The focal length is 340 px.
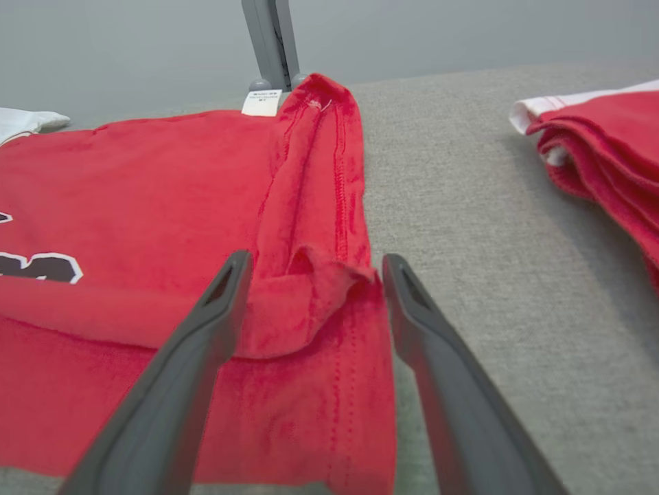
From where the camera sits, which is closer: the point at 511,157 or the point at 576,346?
the point at 576,346

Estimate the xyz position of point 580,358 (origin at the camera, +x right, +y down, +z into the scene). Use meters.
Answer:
(0.086, 0.038, 0.115)

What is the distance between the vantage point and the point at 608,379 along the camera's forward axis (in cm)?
11.1

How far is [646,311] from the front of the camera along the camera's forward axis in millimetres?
123

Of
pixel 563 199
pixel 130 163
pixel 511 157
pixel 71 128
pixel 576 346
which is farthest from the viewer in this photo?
pixel 71 128

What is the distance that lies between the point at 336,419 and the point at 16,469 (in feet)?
0.39

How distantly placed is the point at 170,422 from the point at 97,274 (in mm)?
128

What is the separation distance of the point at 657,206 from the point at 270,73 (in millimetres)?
534

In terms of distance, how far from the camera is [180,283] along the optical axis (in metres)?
0.15

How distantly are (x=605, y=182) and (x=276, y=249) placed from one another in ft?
0.44

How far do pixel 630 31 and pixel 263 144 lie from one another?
574 mm

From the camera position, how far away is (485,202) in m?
0.16

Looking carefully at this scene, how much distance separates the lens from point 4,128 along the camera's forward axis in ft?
0.92

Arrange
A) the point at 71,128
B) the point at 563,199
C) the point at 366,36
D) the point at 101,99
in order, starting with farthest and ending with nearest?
1. the point at 101,99
2. the point at 366,36
3. the point at 71,128
4. the point at 563,199

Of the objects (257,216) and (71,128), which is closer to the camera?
(257,216)

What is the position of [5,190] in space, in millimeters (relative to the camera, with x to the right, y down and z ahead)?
(-217, -38, 211)

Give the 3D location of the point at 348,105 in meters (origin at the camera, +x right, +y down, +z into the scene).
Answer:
(0.012, -0.092, 0.217)

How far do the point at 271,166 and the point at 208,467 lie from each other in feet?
0.48

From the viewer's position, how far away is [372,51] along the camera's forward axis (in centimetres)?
49.5

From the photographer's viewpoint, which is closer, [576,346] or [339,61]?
[576,346]

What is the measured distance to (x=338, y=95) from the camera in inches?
8.67

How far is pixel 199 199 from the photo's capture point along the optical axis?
18.4 centimetres

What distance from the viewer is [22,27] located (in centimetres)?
46.9
